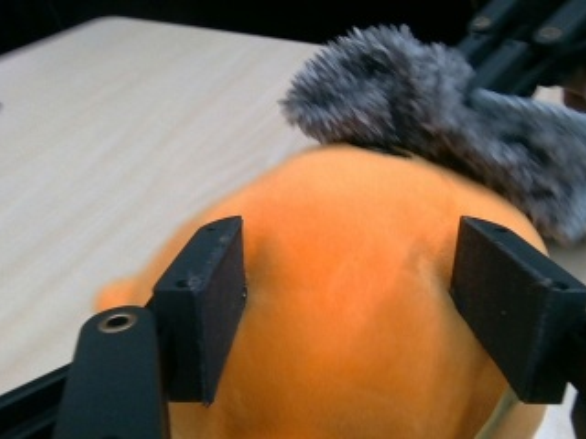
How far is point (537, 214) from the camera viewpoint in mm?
124

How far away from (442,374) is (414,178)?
0.169 feet

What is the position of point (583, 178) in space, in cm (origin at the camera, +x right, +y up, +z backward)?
(9.6, 1.4, -12.5)

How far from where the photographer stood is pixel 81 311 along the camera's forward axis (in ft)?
0.665

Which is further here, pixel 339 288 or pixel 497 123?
pixel 497 123

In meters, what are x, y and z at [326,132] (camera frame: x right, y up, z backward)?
(0.012, 0.030, -0.137)

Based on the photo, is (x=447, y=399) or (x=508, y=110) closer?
(x=447, y=399)

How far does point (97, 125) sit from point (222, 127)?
106 millimetres

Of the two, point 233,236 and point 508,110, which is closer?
point 233,236

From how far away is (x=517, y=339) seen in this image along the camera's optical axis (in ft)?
0.236

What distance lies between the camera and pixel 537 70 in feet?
0.439

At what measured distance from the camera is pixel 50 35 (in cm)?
143.8

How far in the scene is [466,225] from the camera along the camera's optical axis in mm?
91

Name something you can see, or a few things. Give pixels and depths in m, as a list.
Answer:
- plush [348,348]: 0.089 m

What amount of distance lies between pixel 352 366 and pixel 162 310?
4.4 centimetres

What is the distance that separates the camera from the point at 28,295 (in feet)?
0.698

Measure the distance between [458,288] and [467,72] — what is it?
7.7 centimetres

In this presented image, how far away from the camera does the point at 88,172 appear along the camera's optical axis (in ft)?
0.945
